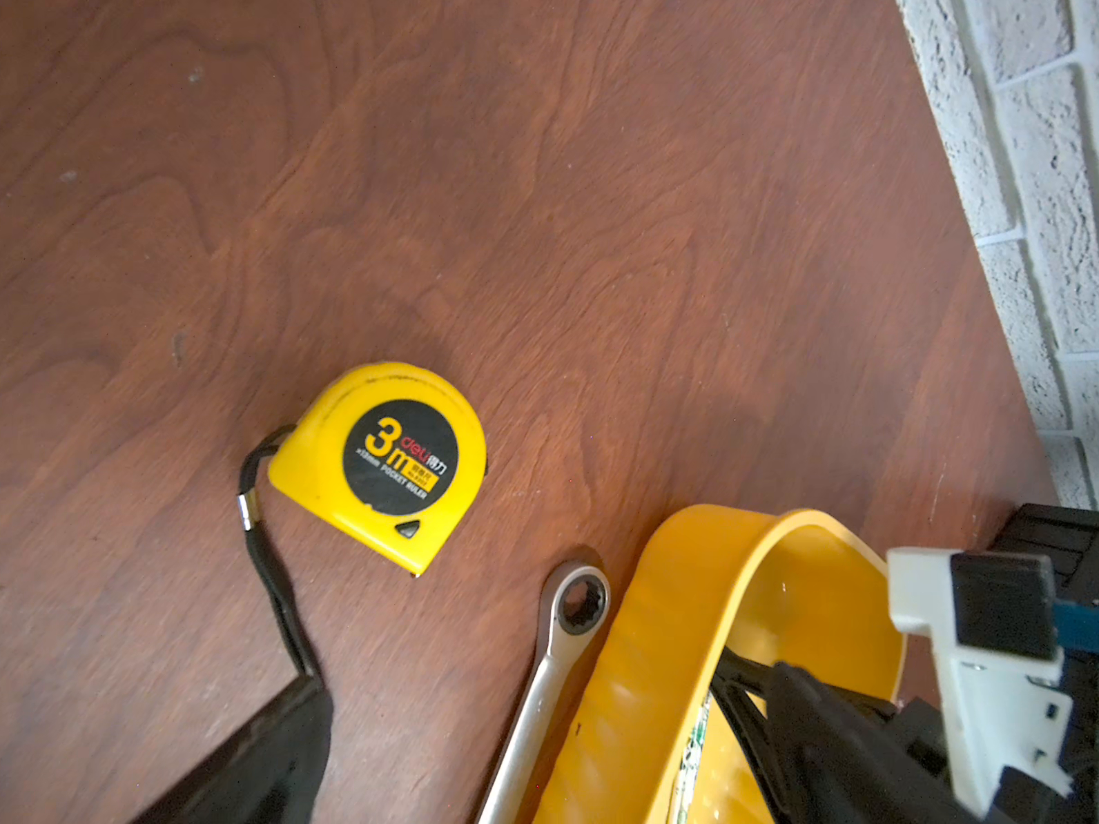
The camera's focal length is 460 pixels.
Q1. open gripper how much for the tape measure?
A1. 56mm.

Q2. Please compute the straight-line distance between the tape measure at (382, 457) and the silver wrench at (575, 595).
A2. 116mm.

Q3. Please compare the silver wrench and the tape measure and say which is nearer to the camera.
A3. The tape measure.

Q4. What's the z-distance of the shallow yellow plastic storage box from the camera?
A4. 276mm.

